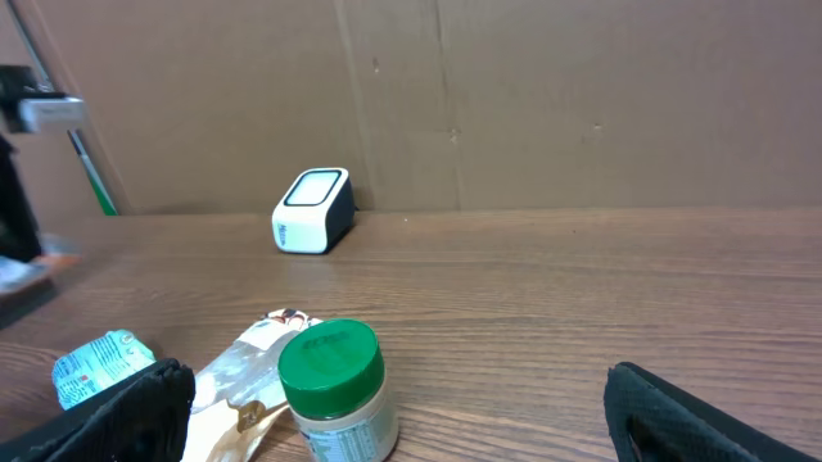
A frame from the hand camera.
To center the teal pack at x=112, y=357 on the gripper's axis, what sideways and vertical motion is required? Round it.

The gripper should go 27 cm left and 19 cm down.

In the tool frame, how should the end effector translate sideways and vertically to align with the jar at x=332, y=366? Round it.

The in-plane displacement from the gripper axis to the jar at x=332, y=366 amounts to 5 cm left and 11 cm down.

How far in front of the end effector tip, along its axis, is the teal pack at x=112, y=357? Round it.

The teal pack at x=112, y=357 is 22 cm ahead.

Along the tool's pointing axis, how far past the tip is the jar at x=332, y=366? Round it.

12 cm.

